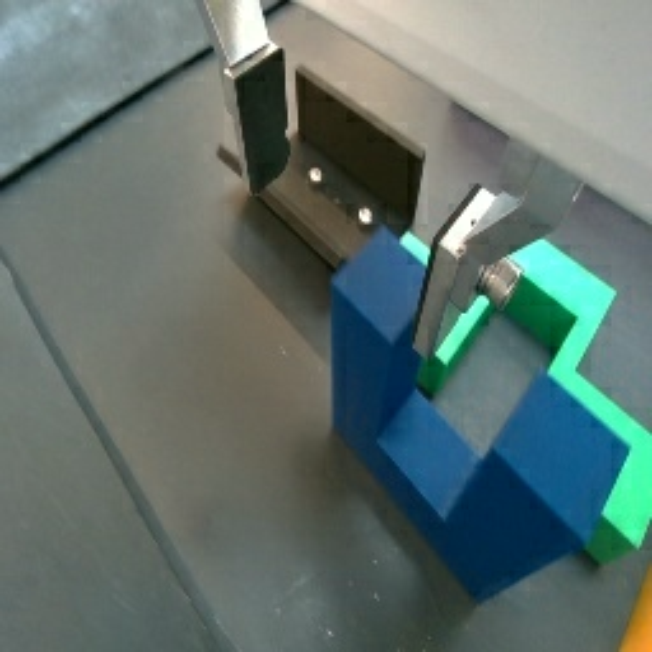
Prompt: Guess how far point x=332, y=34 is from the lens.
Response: 0.421 meters

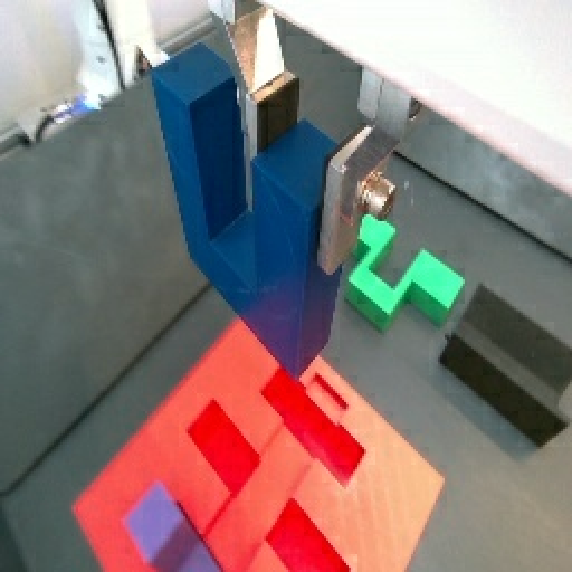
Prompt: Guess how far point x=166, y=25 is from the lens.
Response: 0.858 meters

